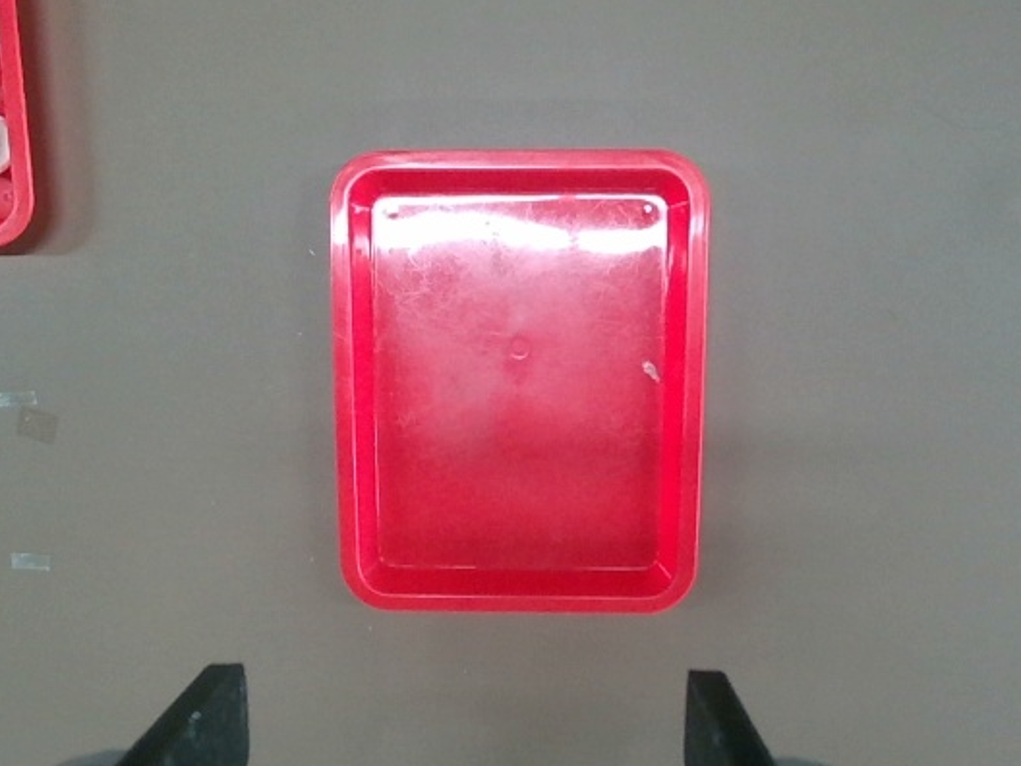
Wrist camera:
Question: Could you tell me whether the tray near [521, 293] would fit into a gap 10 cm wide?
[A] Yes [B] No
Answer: B

